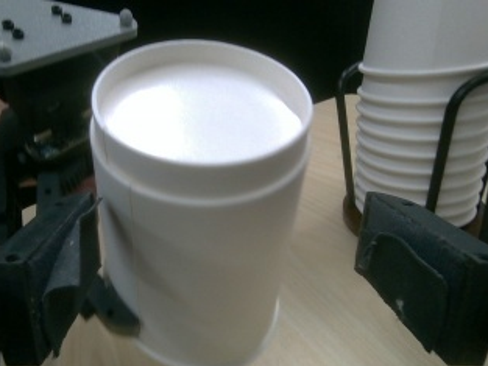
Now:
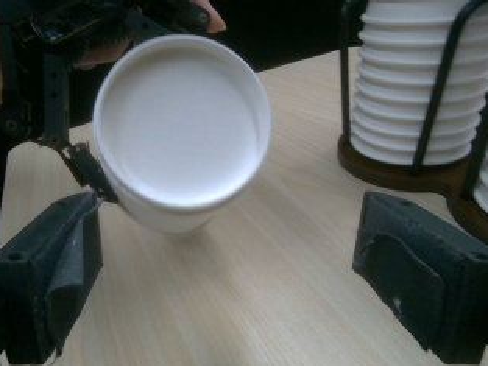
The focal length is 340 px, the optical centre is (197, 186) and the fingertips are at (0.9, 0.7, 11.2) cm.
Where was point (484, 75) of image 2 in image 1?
[483, 146]
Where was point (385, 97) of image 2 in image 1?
[387, 167]
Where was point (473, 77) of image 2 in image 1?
[473, 150]
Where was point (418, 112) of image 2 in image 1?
[422, 182]
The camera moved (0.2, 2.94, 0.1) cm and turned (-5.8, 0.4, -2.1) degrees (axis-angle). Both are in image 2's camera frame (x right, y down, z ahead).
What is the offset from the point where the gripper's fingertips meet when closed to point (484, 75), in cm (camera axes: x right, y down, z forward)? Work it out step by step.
In image 1: (483, 146)
Lens distortion: small
Without the rotation = (483, 146) rotated by (5.8, -0.4, 2.1) degrees = (485, 122)
Shift in y = 122 - 75 = 47 px
Pixels from centre = 122 - 186 = -64 px
Depth = (focal length * move down - pixels from centre * move ahead) / shift = (340 * 2.94 - (-64) * 0.1) / 47 = (999.6 - (-6.4)) / 47 = 1006 / 47 = 21.4 cm
Right of the camera: about 18.2 cm
Down from the camera: about -7.1 cm
From the fingertips = (right, down, depth) - fingertips = (18.2, -7.1, 21.4) - (0.9, 0.7, 11.2) = (17.3, -7.8, 10.2) cm
Between the fingers? no
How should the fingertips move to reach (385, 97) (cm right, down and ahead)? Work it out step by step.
In image 1: (387, 167)
Lens distortion: small
Without the rotation = (387, 167) rotated by (5.8, -0.4, 2.1) degrees = (387, 139)
Shift in y = 139 - 97 = 42 px
Pixels from centre = 139 - 186 = -47 px
Depth = (focal length * move down - pixels from centre * move ahead) / shift = (340 * 2.94 - (-47) * 0.1) / 42 = (999.6 - (-4.7)) / 42 = 1004.3 / 42 = 23.9 cm
Right of the camera: about 13.4 cm
Down from the camera: about -6.3 cm
From the fingertips = (right, down, depth) - fingertips = (13.4, -6.3, 23.9) - (0.9, 0.7, 11.2) = (12.5, -7.0, 12.7) cm
Between the fingers? no
